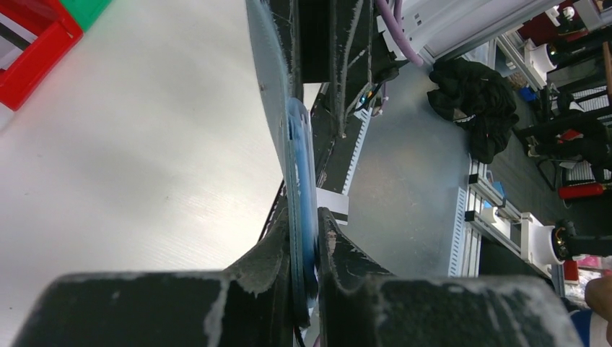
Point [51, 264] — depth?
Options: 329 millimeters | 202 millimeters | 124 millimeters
329 millimeters
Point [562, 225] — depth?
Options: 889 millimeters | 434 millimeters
889 millimeters
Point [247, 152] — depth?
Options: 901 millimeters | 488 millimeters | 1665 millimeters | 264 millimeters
488 millimeters
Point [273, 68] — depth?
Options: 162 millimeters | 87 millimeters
162 millimeters
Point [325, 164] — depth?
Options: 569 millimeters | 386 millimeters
569 millimeters
